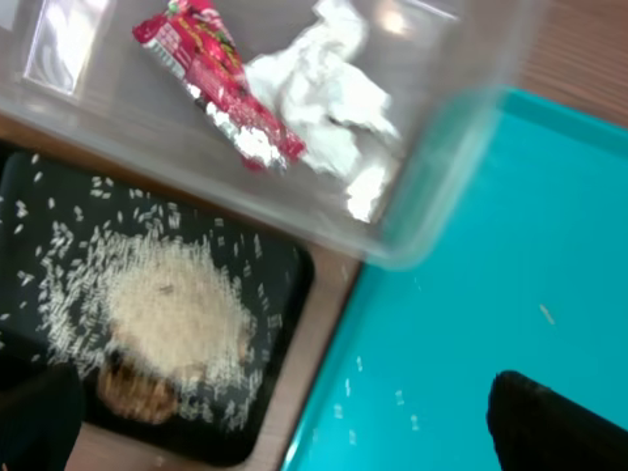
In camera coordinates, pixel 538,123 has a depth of 316 millimetres.
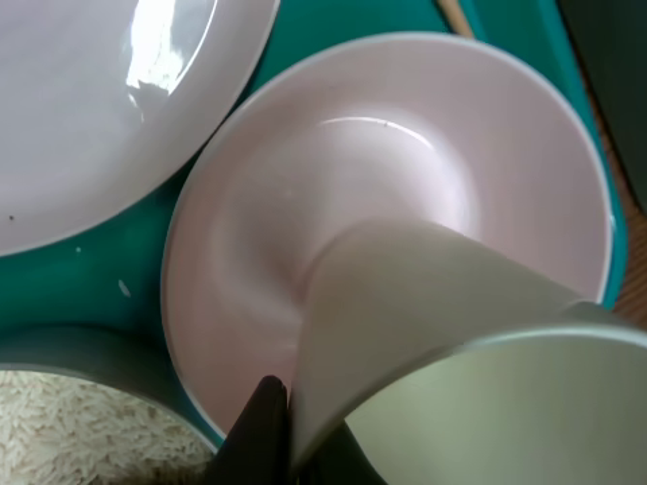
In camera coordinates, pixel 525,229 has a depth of 142 millimetres.
